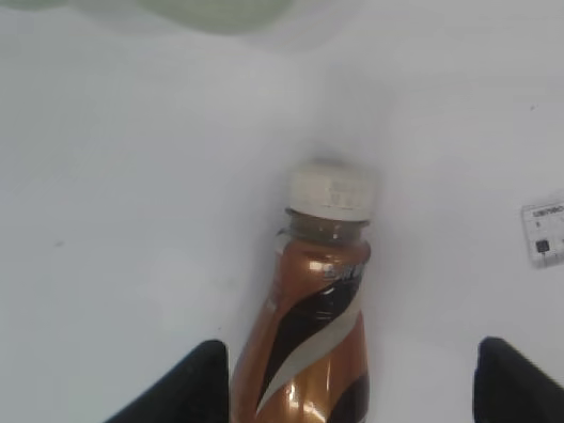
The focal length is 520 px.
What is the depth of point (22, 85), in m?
0.21
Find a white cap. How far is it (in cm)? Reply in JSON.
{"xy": [328, 189], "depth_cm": 18.9}
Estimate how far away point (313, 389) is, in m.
0.19
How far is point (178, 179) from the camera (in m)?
0.22
